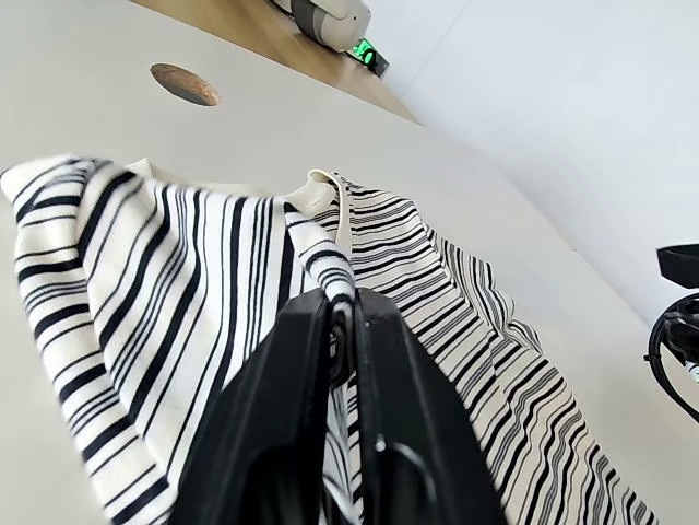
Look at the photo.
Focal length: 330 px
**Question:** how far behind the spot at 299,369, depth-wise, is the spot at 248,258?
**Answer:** 8.0 centimeters

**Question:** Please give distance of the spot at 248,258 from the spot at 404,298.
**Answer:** 12.1 centimeters

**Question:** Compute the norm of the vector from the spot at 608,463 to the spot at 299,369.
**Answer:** 32.1 centimeters

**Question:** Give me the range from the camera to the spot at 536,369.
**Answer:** 26.7 centimeters

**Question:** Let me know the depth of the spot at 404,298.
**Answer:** 23.0 centimeters

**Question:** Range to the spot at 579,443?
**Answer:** 24.5 centimeters

